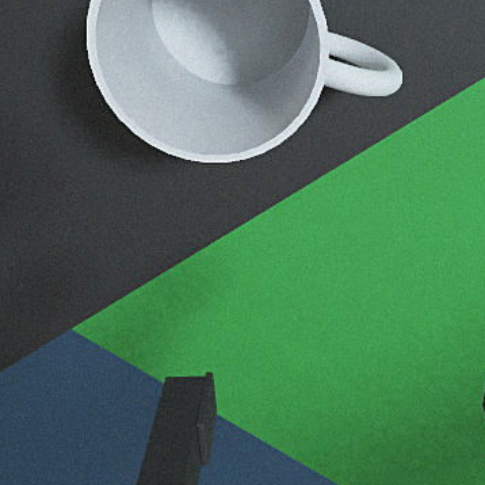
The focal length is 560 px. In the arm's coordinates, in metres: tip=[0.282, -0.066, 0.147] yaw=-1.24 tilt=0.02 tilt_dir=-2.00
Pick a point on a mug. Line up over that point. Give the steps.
Mug: pixel (218, 39)
Spot straight below the gripper: (310, 98)
Gap right in the picture ≈ -0.045 m
Gap up in the picture ≈ 0.032 m
Picture right, in the arm's axes = (cos(yaw), sin(yaw)) = (cos(-1.24), sin(-1.24)) = (0.325, -0.946)
Picture up, in the arm's axes = (-sin(yaw), cos(yaw)) = (0.946, 0.325)
Move = gap right × picture right + gap up × picture up = -0.045 × (0.325, -0.946) + 0.032 × (0.946, 0.325) = (0.016, 0.053) m
Target = tip + move = (0.282, -0.066) + (0.016, 0.053) = (0.298, -0.013) m
Length of the move = √(0.016² + 0.053²) = 0.055 m
Lined up to begin with (within 0.02 m)? 0.055 ≥ 0.02, so no
